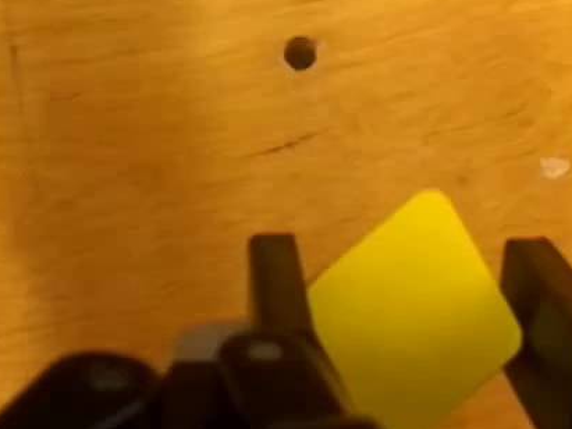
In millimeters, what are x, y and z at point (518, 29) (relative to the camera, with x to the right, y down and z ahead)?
(64, -51, 289)

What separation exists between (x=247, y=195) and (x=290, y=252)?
0.12 metres

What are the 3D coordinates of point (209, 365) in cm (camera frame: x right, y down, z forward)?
(-1.0, 1.9, 13.0)

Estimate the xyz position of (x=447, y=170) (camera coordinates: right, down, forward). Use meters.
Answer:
(0.044, -0.012, 0.283)

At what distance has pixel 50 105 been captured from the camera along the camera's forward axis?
28.6 centimetres

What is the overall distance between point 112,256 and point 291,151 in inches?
2.27

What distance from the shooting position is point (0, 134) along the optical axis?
0.28 m

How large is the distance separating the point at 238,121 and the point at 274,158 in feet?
0.05

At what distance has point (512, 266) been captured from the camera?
0.543ft

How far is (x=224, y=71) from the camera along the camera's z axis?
28.8 centimetres

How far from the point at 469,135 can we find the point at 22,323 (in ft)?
0.44

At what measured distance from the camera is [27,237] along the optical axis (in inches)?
11.05

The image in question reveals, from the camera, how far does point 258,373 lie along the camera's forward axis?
0.397 feet

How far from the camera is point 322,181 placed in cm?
28.3

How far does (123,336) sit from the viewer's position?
0.28 metres

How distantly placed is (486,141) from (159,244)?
0.310 ft

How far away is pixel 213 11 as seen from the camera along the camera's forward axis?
11.43 inches

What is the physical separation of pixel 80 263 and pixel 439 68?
0.11 m
